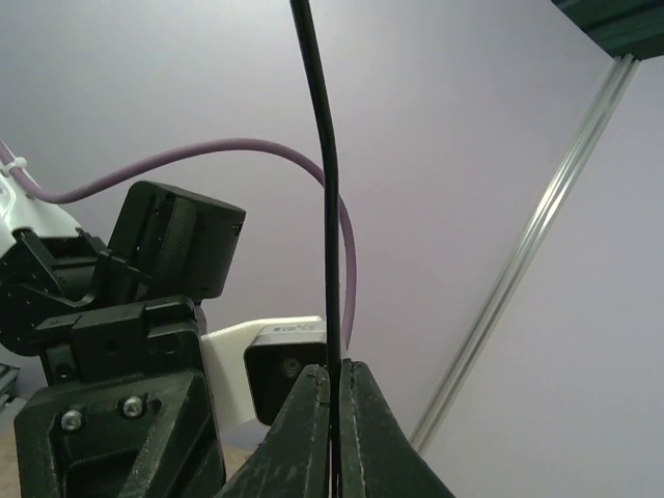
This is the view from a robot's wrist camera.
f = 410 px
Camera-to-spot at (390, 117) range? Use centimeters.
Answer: Depth: 67 cm.
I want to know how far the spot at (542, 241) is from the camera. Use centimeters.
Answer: 75 cm.
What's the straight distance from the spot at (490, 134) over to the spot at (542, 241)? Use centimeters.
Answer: About 22 cm.
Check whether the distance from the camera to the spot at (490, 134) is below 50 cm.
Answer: No.
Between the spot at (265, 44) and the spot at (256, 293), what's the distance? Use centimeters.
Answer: Roughly 40 cm in a straight line.
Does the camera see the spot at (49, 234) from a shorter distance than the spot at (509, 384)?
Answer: Yes.
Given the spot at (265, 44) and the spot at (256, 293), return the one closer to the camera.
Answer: Closer: the spot at (265, 44)
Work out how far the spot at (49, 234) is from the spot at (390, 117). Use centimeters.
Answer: About 54 cm.
